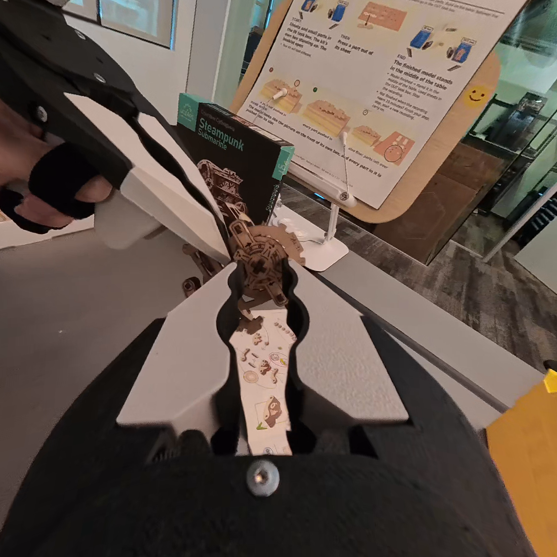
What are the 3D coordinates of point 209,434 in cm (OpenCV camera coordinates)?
(-1.8, 4.1, 7.1)

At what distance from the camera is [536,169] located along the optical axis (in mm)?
4517

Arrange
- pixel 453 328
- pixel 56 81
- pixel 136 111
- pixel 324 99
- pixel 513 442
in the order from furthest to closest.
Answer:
pixel 453 328, pixel 324 99, pixel 513 442, pixel 136 111, pixel 56 81

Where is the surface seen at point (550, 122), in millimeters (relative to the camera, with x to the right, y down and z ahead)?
(3902, -2227, 4238)

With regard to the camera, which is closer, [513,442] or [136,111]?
[136,111]

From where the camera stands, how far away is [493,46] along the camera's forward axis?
33.3 cm

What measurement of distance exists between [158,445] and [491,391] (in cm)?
49.2

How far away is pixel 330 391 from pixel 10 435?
241mm

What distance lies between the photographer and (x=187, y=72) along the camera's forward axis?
306.5 centimetres

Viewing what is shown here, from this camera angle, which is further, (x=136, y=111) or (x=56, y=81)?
(x=136, y=111)

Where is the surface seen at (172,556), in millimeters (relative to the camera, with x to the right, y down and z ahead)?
(-16, 42, 40)

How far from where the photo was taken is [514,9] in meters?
0.33

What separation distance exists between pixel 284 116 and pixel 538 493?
1.694 ft

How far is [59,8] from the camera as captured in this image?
0.490ft

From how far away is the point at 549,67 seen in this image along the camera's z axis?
4324 millimetres

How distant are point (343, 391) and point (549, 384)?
358 mm

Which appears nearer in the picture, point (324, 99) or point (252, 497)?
point (252, 497)

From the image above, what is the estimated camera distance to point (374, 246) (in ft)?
8.52

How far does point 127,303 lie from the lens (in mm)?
298

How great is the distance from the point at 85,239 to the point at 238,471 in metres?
0.40

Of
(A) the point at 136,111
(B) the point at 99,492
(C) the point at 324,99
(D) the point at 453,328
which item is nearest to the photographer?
(B) the point at 99,492

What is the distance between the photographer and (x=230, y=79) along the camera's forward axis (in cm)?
314.5

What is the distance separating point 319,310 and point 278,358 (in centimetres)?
21.9
